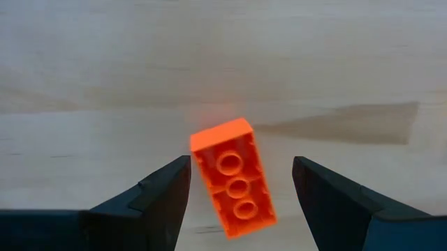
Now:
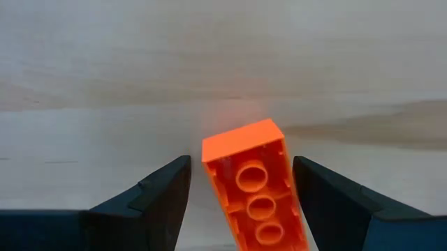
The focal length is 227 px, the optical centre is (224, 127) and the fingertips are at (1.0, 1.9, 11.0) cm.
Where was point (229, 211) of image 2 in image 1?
[213, 192]
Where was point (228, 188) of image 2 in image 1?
[211, 172]
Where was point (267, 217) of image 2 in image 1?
[243, 196]
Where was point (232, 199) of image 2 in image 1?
[215, 182]
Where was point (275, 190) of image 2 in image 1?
[248, 174]
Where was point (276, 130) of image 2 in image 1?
[247, 126]
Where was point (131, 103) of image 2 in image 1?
[128, 106]
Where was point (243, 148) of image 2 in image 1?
[222, 140]
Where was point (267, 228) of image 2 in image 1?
[243, 205]
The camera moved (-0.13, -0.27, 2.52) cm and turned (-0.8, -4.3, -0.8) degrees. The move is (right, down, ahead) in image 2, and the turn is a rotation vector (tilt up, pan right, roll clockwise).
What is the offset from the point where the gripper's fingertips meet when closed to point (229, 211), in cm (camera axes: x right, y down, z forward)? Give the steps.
Match in image 1: (213, 192)
Lens distortion: small
With the camera's turn undone = (213, 192) rotated by (0.8, 4.3, 0.8) degrees = (229, 188)
Shift in y = 188 - 211 = -23 px
Pixels from centre = 188 - 127 = 61 px
Depth = (focal length * move down - pixels from centre * move ahead) / shift = (227 * (-0.27) - 61 * 2.52) / (-23) = (-61.29 - 153.72) / (-23) = -215.01 / (-23) = 9.3 cm
Right of the camera = (x - centre x) * depth / focal length = (229 - 224) * 9.3 / 227 = 0.2 cm
Down from the camera = (y - centre y) * depth / focal length = (211 - 127) * 9.3 / 227 = 3.4 cm
From the fingertips = (right, down, depth) - fingertips = (0.2, 3.4, 9.3) - (1.0, 1.9, 11.0) = (-0.8, 1.5, -1.7) cm
Between the fingers? yes
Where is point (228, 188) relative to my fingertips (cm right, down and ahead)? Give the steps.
Match in image 1: (211, 172)
Lens distortion: small
With the camera's turn undone = (211, 172) rotated by (0.8, 4.3, 0.8) degrees = (227, 169)
Shift in y = 169 - 188 = -19 px
Pixels from centre = 169 - 127 = 42 px
Depth = (focal length * move down - pixels from centre * move ahead) / shift = (227 * (-0.27) - 42 * 2.52) / (-19) = (-61.29 - 105.84) / (-19) = -167.13 / (-19) = 8.8 cm
Right of the camera = (x - centre x) * depth / focal length = (228 - 224) * 8.8 / 227 = 0.2 cm
Down from the camera = (y - centre y) * depth / focal length = (188 - 127) * 8.8 / 227 = 2.4 cm
From the fingertips = (right, down, depth) - fingertips = (0.2, 2.4, 8.8) - (1.0, 1.9, 11.0) = (-0.8, 0.5, -2.2) cm
Between the fingers? yes
